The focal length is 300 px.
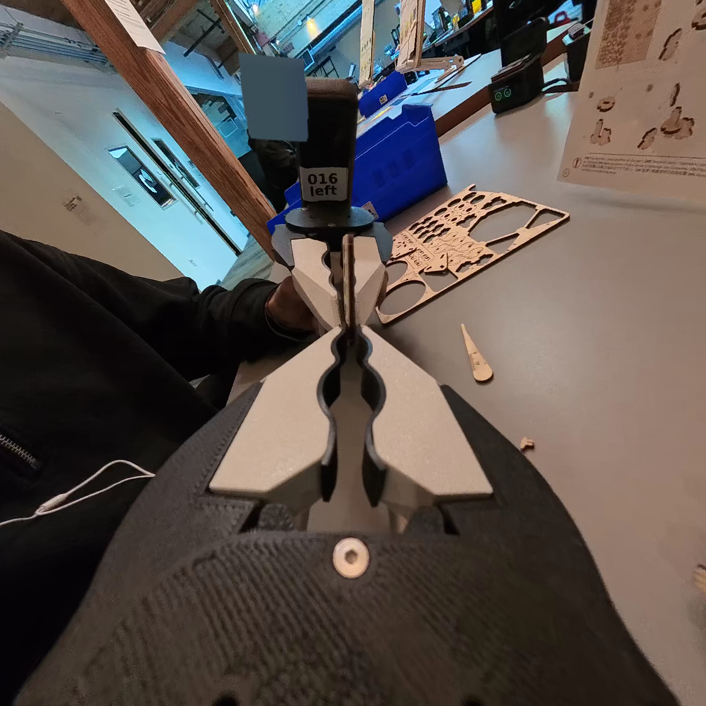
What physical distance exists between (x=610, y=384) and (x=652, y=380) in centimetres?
1.6

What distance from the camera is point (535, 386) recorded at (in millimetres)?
175

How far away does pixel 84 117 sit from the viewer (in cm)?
352.2

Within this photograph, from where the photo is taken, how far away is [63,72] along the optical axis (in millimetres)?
3552

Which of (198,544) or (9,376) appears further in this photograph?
(9,376)

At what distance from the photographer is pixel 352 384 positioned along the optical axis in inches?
10.34

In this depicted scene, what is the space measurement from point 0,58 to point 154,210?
5.382ft

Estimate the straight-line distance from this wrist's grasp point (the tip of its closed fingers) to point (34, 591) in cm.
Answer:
25.0

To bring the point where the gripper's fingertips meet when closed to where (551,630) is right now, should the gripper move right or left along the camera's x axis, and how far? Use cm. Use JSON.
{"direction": "right", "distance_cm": 2.8}

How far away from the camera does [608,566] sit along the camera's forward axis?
0.372 ft

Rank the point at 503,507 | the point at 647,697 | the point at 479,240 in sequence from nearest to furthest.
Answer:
the point at 647,697 < the point at 503,507 < the point at 479,240

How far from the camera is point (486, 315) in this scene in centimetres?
23.2

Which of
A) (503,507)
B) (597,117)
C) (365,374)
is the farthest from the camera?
(597,117)

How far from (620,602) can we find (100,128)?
18.558 feet

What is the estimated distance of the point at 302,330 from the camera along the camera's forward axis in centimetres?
32.0

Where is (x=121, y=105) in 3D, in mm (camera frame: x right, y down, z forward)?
(-3246, -3473, 4161)

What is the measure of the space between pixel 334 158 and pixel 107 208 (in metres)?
4.301

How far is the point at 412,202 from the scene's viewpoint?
463 mm

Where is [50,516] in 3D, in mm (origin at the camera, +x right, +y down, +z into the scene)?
(-207, 112, 203)

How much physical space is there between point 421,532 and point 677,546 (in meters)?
0.123

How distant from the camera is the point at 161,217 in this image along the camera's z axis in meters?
3.932

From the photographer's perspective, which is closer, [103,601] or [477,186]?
[103,601]

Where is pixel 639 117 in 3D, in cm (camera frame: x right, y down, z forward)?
(19.9, -16.4, 20.6)

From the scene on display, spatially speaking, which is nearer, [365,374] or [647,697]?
[647,697]

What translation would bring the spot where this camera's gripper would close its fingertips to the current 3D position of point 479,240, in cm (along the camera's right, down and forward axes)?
(13.1, -10.2, 15.4)

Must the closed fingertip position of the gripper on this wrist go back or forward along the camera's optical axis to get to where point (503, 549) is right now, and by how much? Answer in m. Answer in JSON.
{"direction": "back", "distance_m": 0.098}

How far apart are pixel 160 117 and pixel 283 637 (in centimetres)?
216.1
